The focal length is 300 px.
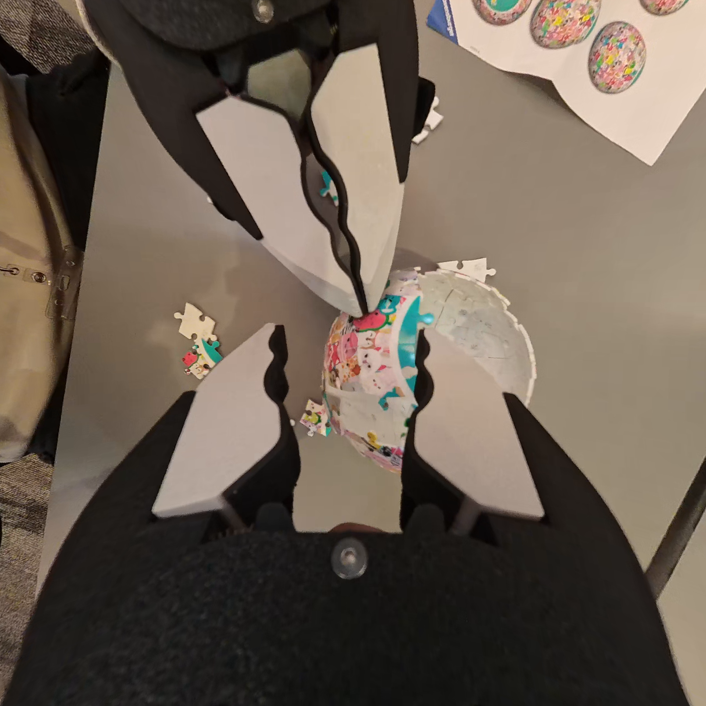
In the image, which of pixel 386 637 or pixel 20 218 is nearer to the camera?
pixel 386 637

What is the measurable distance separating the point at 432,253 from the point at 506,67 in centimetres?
14.4

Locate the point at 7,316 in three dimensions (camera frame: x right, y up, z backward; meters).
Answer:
(-0.327, 0.034, -0.281)

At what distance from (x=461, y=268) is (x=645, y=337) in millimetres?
169

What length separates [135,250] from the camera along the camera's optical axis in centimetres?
25.4

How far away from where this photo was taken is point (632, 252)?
243 millimetres

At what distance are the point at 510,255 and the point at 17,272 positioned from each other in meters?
0.447

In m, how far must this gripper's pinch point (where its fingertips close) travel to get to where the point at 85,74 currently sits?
0.422

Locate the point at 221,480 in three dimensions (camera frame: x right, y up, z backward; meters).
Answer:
(-0.029, -0.028, -0.064)

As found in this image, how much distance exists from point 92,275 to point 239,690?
0.326m

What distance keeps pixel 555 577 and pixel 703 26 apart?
1.288 ft

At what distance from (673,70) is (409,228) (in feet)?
0.733

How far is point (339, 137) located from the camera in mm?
104

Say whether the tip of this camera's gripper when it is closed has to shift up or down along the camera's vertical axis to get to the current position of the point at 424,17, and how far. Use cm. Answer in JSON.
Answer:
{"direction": "up", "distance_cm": 24.1}

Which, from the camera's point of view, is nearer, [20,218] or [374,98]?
[374,98]

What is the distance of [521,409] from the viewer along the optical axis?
8.4cm

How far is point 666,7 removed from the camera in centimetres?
21.6

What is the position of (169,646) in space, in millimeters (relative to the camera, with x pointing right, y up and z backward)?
(-25, -40, -40)

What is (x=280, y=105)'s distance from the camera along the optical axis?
0.119 meters

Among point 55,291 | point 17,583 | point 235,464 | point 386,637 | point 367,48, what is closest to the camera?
point 386,637

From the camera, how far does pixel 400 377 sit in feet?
0.450

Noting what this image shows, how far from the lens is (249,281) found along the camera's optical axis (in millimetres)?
256

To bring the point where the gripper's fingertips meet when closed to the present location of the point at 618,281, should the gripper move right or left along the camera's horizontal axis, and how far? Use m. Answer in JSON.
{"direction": "right", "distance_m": 0.222}

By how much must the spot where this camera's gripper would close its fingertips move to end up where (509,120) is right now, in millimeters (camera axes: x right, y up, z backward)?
(122, 171, -88)

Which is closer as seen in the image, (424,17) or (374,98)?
(374,98)

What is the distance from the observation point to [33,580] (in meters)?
1.105

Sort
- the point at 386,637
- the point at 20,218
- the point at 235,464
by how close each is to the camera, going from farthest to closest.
the point at 20,218 → the point at 235,464 → the point at 386,637
